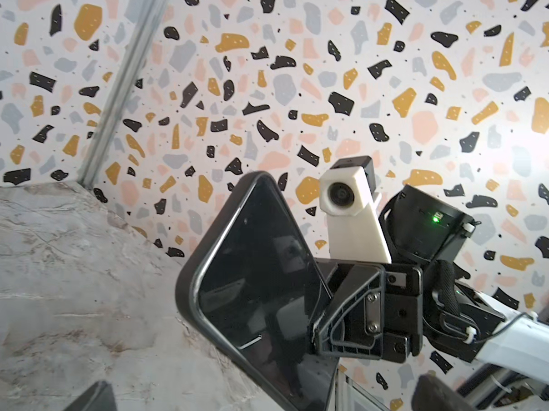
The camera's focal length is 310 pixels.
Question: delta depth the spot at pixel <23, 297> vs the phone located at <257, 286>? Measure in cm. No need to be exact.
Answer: That's about 27 centimetres.

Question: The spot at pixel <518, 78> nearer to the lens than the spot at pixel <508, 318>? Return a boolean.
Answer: false

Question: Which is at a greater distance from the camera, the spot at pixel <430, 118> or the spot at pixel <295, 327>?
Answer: the spot at pixel <430, 118>

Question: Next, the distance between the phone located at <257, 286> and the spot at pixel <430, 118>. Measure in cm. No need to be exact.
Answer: That's roughly 64 centimetres.

